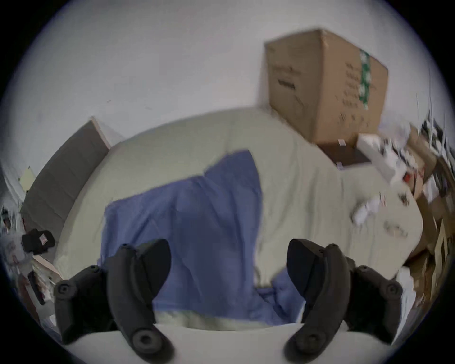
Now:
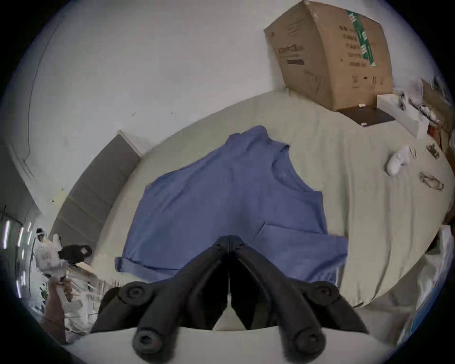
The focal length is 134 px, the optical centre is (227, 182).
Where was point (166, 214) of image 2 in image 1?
[130, 229]
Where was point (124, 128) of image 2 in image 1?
[97, 115]
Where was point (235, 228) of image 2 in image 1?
[201, 259]
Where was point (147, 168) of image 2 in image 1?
[112, 165]
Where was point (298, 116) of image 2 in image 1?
[276, 143]
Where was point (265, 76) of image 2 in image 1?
[251, 90]
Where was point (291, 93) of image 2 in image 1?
[273, 113]
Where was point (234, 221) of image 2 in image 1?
[199, 252]
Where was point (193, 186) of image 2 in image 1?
[159, 203]
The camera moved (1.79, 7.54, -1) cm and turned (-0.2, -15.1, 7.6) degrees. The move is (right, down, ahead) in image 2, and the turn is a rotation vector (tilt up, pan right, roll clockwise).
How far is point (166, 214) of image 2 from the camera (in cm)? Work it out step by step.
Match in image 1: (130, 229)
Lens distortion: too large to triangulate
Depth ≈ 41.8 cm
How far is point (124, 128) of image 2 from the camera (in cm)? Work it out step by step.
Match in image 1: (97, 115)
Lens distortion: too large to triangulate
Depth ≈ 101.1 cm
